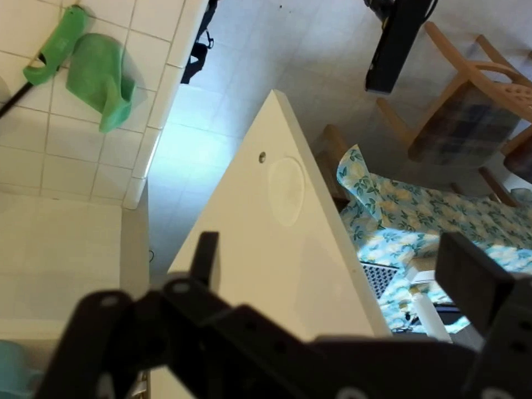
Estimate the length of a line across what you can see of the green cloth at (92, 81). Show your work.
Real span ≈ 12.1 cm
Endpoints: (68, 77), (133, 89)
Apparent span = √((133 - 68)² + (89 - 77)²) = 66 px
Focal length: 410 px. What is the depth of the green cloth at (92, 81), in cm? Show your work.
Depth = focal length · real span / apparent span = 410 · 12.1 / 66 = 75.2 cm
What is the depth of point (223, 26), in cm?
176.2
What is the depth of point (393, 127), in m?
1.970
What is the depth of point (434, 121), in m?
1.699
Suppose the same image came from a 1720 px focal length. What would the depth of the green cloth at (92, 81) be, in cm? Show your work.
Depth = focal length · real span / apparent span = 1720 · 12.1 / 66 = 315.3 cm
